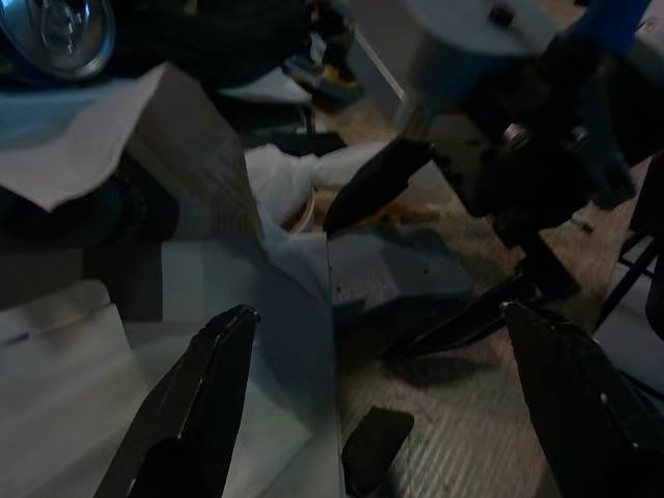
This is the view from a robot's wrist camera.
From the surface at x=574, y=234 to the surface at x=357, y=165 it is 14.5 cm.
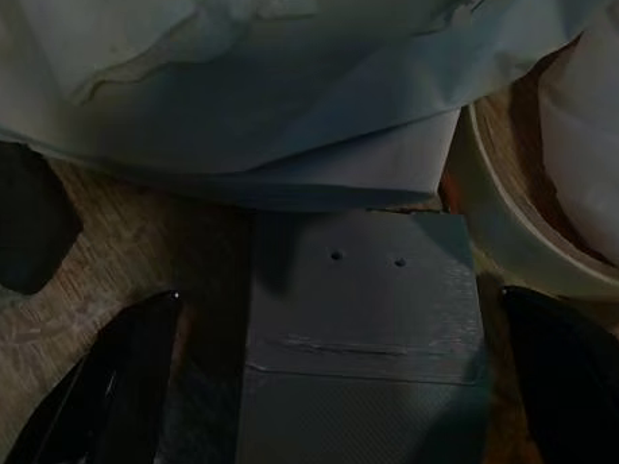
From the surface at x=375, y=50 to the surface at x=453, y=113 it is 2.0 cm.
